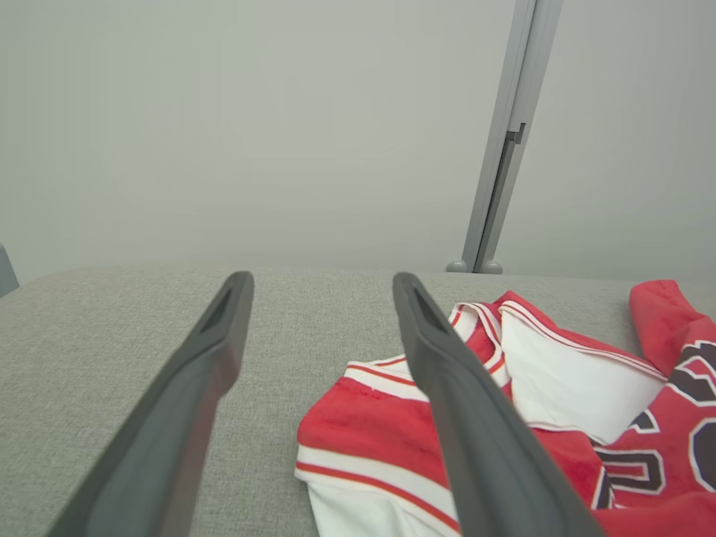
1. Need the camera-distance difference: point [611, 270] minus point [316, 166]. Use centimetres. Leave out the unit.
11.5
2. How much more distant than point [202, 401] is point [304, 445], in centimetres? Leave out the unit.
12.3
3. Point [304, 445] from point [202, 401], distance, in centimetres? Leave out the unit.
14.0
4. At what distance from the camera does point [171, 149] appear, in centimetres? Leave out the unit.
60.4
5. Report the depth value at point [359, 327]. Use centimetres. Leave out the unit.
31.1
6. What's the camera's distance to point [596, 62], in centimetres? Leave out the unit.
56.5
